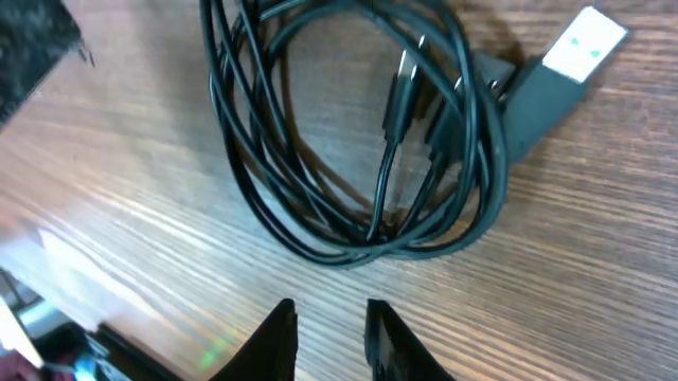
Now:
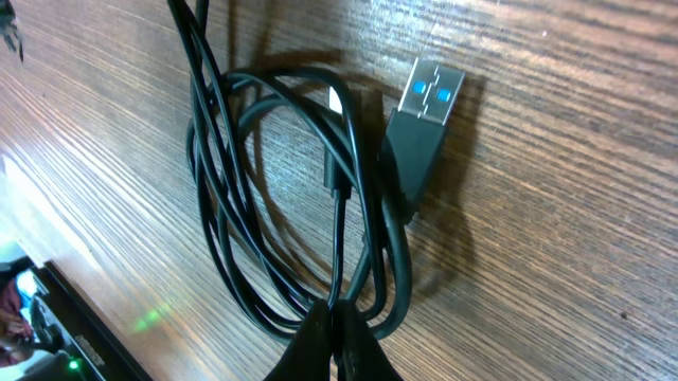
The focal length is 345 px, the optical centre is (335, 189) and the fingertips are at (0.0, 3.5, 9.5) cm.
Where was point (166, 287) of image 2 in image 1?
[231, 311]
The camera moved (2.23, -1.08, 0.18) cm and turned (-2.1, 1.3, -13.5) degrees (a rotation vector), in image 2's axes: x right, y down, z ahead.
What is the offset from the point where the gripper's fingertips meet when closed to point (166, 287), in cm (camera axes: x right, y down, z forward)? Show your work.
Same point in image 1: (231, 311)
Lens distortion: small
Without the rotation = (231, 311) rotated by (2.1, -1.3, 13.5) degrees = (200, 270)
Parallax in x = 200 - 166 = 34 px
Pixels from centre = 200 - 335 = -135 px
Depth = (focal length * move right - pixels from centre * move ahead) / parallax = (345 * 2.23 - (-135) * 0.18) / 34 = (769.35 - (-24.3)) / 34 = 793.65 / 34 = 23.3 cm
Right of the camera = (x - centre x) * depth / focal length = (166 - 335) * 23.3 / 345 = -11.4 cm
Down from the camera = (y - centre y) * depth / focal length = (287 - 189) * 23.3 / 345 = 6.6 cm
Offset = (right, down, depth) - fingertips = (-11.4, 6.6, 23.3) - (0.0, 3.5, 9.5) = (-11.4, 3.1, 13.8) cm
Between the fingers? no
